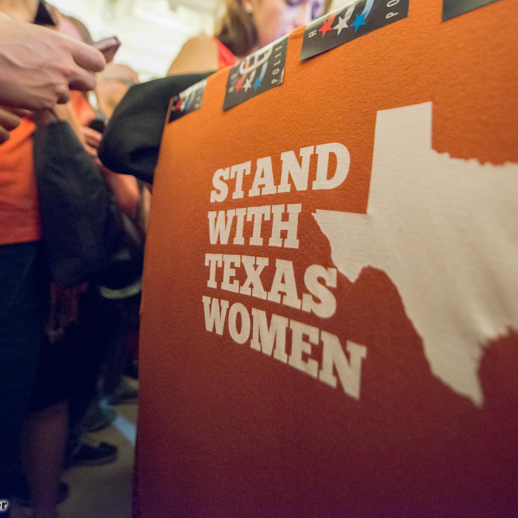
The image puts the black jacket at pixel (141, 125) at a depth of 52 cm.
